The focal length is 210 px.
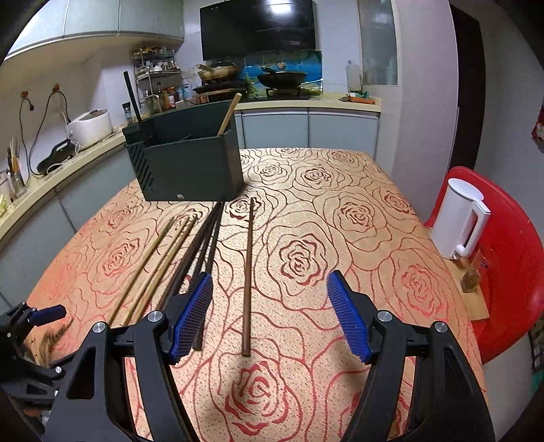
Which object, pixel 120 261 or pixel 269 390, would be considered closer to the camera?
pixel 269 390

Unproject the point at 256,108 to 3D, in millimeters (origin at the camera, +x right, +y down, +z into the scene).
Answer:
(-77, -622, 1023)

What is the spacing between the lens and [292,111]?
0.997 meters

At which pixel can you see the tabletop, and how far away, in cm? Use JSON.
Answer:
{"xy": [340, 211], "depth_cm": 30.6}

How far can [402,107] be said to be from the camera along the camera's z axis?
630 millimetres

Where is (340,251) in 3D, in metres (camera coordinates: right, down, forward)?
(0.084, 0.034, 0.240)

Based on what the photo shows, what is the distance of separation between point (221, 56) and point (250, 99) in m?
0.550

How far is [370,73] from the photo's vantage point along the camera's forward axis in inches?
38.66

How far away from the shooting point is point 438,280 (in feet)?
0.593

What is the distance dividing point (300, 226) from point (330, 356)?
0.177 meters

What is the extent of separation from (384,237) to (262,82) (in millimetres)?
1260

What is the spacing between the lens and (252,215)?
312 mm

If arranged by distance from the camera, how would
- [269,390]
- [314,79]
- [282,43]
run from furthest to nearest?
[314,79]
[282,43]
[269,390]

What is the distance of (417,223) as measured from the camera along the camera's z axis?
0.877ft

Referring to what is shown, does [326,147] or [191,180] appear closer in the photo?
[191,180]

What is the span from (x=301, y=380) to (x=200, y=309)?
10.5 centimetres

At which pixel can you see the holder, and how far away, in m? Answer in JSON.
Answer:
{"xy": [190, 160], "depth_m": 0.312}

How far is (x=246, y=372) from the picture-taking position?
136 mm

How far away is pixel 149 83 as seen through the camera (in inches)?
43.22

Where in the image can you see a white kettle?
(459, 218)

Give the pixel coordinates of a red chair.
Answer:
[517, 258]
